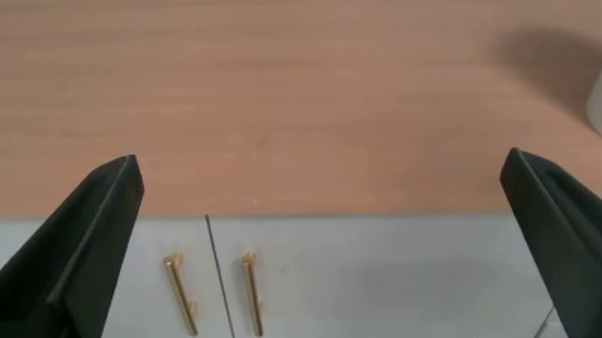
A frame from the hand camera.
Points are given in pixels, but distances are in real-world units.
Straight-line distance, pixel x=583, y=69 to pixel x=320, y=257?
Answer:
41.3 cm
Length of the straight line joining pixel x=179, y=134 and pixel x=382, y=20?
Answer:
38.5 cm
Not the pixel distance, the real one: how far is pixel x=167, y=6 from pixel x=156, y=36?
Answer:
11.2 cm
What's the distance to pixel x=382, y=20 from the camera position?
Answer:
75.3 cm
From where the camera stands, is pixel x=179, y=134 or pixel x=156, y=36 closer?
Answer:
pixel x=179, y=134
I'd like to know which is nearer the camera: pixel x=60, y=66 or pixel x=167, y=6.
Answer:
pixel x=60, y=66
